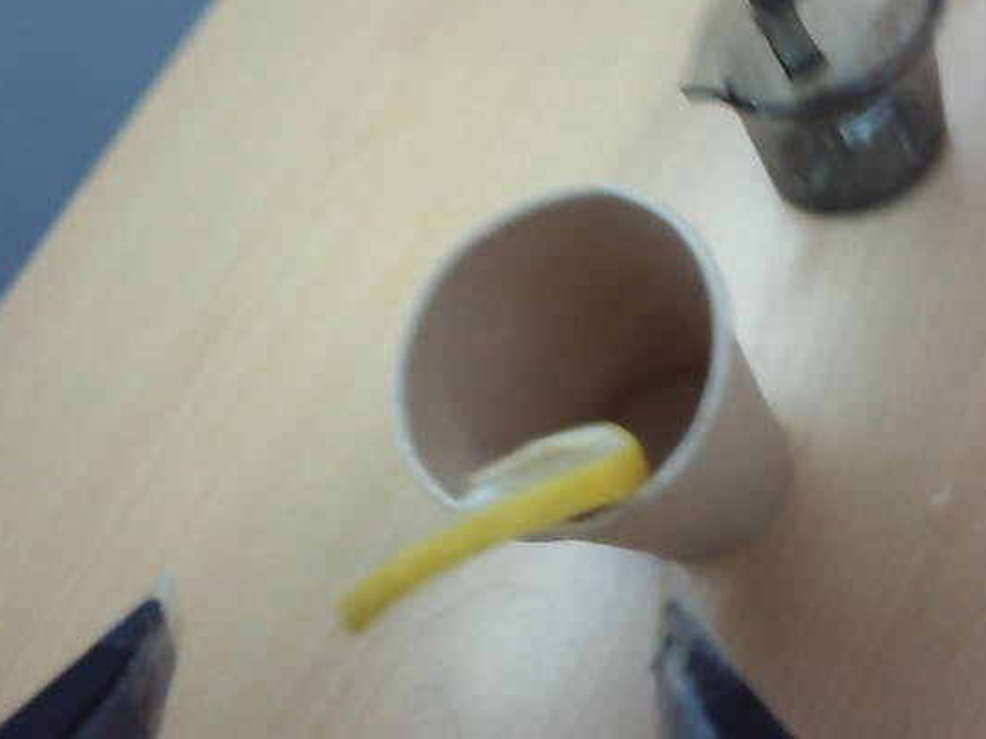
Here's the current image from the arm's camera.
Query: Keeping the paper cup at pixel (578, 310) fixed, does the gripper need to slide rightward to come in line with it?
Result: yes
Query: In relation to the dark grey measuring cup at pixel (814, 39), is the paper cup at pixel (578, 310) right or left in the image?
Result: left
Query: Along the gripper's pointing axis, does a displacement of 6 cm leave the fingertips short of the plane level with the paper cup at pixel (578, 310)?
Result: yes
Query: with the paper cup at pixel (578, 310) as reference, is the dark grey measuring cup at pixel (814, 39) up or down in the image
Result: up
